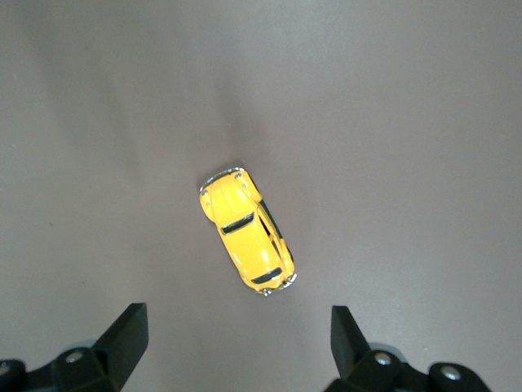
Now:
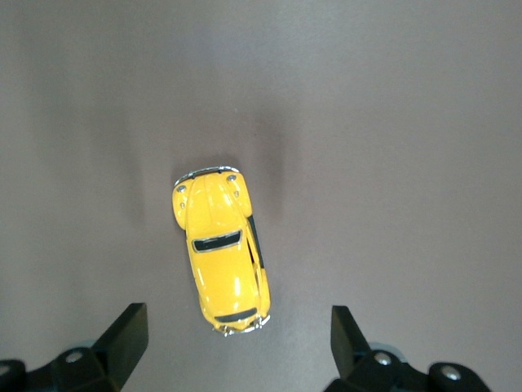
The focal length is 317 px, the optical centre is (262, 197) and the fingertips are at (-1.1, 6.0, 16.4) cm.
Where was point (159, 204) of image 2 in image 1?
[193, 208]
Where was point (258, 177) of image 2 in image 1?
[259, 170]
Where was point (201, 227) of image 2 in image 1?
[225, 217]
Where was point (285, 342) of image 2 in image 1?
[317, 294]
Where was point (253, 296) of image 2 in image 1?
[276, 260]
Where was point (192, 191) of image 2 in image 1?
[213, 192]
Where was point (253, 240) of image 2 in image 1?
[266, 218]
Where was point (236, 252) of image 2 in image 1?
[254, 229]
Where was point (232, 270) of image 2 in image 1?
[254, 243]
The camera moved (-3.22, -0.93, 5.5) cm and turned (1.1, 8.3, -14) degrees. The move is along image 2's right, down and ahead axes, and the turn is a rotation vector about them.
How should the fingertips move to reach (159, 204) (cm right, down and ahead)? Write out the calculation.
Same point in image 1: (193, 208)
Lens distortion: small
Corrected for the turn = (193, 208) rotated by (-1.1, -8.3, 14) degrees = (142, 191)
Parallax in x = 142 - 159 = -17 px
Pixels from centre = 142 - 262 = -120 px
Depth = (focal length * move right - pixels from centre * move ahead) / parallax = (317 * (-3.22) - (-120) * 5.5) / (-17) = (-1020.74 - (-660)) / (-17) = -360.74 / (-17) = 21.2 cm
Right of the camera = (x - centre x) * depth / focal length = (159 - 262) * 21.2 / 317 = -6.9 cm
Down from the camera = (y - centre y) * depth / focal length = (204 - 197) * 21.2 / 317 = 0.5 cm
From the fingertips = (right, down, depth) - fingertips = (-6.9, 0.5, 21.2) - (-1.1, 6.0, 16.4) = (-5.8, -5.5, 4.8) cm
Between the fingers? no
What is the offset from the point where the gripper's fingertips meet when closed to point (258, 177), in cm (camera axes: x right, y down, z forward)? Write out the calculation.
Same point in image 1: (259, 170)
Lens distortion: small
Corrected for the turn = (259, 170) rotated by (-1.1, -8.3, 14) degrees = (219, 170)
Parallax in x = 219 - 258 = -39 px
Pixels from centre = 219 - 262 = -43 px
Depth = (focal length * move right - pixels from centre * move ahead) / parallax = (317 * (-3.22) - (-43) * 5.5) / (-39) = (-1020.74 - (-236.5)) / (-39) = -784.24 / (-39) = 20.1 cm
Right of the camera = (x - centre x) * depth / focal length = (258 - 262) * 20.1 / 317 = -0.3 cm
Down from the camera = (y - centre y) * depth / focal length = (177 - 197) * 20.1 / 317 = -1.3 cm
From the fingertips = (right, down, depth) - fingertips = (-0.3, -1.3, 20.1) - (-1.1, 6.0, 16.4) = (0.8, -7.3, 3.7) cm
Between the fingers? no
